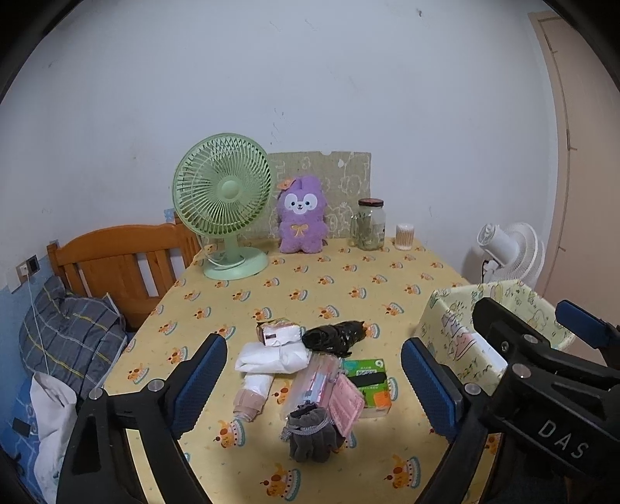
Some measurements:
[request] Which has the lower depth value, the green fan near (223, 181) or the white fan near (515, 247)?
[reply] The green fan
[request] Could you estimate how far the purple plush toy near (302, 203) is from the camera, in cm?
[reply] 63.1 centimetres
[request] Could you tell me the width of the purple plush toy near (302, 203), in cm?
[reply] 12.4 centimetres
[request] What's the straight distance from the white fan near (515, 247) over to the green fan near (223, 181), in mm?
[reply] 904 millimetres
